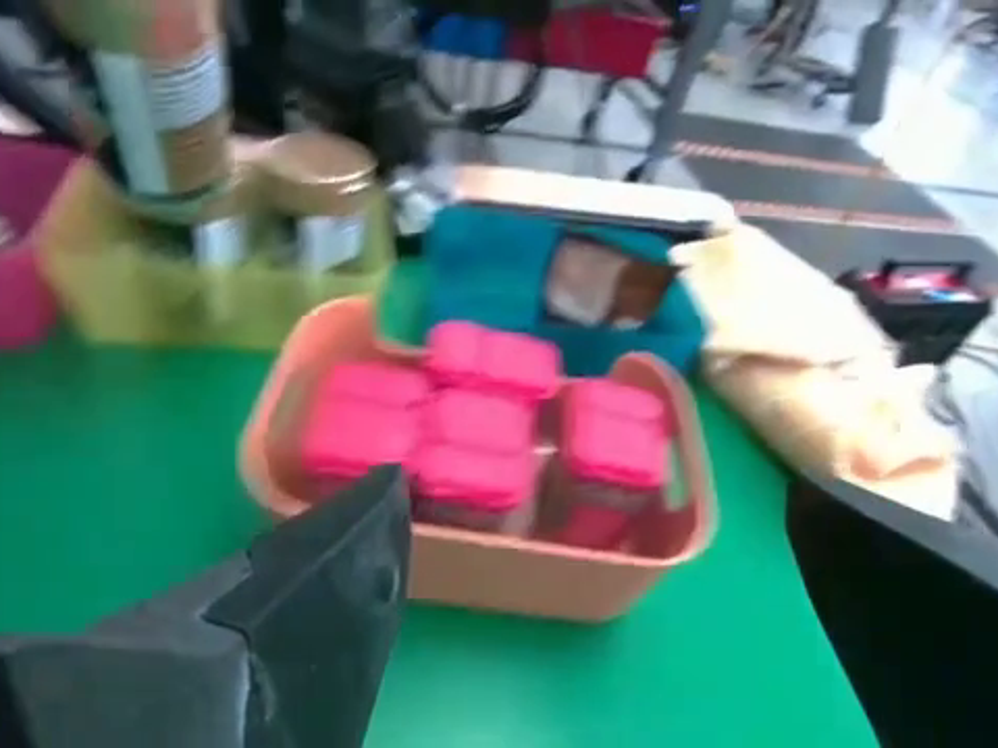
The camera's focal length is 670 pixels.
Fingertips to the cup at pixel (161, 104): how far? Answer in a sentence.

The cup at pixel (161, 104) sits 0.266 m from the gripper's fingertips.

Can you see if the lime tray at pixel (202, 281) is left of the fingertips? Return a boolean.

True

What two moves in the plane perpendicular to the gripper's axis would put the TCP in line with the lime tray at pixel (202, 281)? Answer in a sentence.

Aligning the claw with the lime tray at pixel (202, 281) in the gripper's frame takes 0.208 m left and 0.026 m down.

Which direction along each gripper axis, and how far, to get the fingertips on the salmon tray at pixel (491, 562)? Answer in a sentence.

In gripper coordinates, the offset from the fingertips to the salmon tray at pixel (491, 562) is 0.034 m left, 0.117 m down and 0.143 m forward.

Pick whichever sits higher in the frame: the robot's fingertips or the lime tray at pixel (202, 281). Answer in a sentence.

The lime tray at pixel (202, 281) is higher in the frame.

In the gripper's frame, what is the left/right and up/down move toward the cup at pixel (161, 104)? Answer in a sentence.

To center the cup at pixel (161, 104) on the tool axis, the gripper moves 0.168 m left and 0.065 m up.

